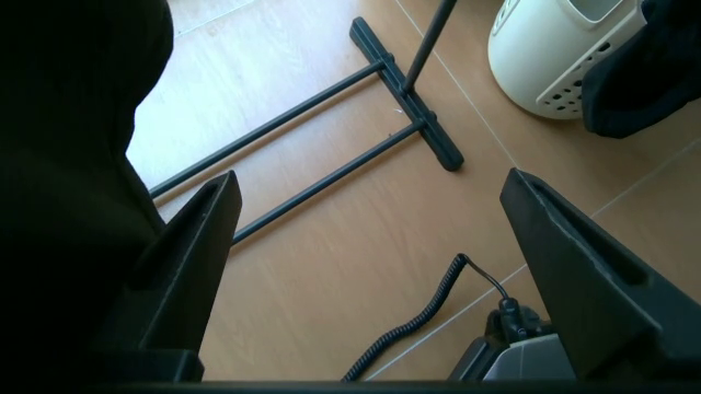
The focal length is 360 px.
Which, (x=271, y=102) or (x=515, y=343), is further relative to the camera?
(x=271, y=102)

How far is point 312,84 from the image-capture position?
2.550 ft

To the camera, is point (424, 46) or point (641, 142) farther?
point (641, 142)

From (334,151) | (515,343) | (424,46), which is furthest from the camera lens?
(334,151)

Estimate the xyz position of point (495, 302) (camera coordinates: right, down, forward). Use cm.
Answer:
(29.5, 20.8, 70.5)

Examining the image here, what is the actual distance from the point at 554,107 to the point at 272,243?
2.167 ft

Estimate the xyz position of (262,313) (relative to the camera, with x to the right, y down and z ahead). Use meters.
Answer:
(-0.157, 0.216, 0.667)

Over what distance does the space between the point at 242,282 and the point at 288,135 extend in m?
0.31

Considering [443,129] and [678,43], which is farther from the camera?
[443,129]

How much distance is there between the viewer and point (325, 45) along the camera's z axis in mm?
804

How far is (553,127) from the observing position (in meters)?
0.81

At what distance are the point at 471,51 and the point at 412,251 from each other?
0.49 metres

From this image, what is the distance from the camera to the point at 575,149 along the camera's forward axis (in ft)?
2.64

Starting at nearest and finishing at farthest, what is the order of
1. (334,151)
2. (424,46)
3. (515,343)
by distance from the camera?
1. (515,343)
2. (424,46)
3. (334,151)

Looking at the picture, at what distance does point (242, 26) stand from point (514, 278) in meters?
0.80

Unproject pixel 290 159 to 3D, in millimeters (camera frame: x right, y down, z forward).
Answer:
(-115, -81, 746)

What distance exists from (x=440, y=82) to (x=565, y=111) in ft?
0.90

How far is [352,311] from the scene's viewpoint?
2.219 feet

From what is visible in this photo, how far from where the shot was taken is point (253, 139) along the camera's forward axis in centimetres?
74.0

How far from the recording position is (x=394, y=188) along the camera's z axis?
744 millimetres

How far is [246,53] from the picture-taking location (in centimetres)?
79.2

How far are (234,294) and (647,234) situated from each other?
867 millimetres

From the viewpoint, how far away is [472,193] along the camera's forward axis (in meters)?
0.75
